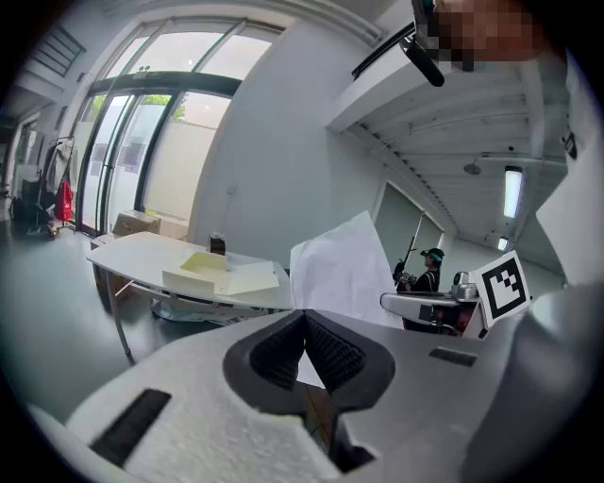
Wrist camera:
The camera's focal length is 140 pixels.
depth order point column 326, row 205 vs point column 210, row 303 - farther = point column 326, row 205
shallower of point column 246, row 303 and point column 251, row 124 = point column 246, row 303
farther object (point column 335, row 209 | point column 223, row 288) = point column 335, row 209
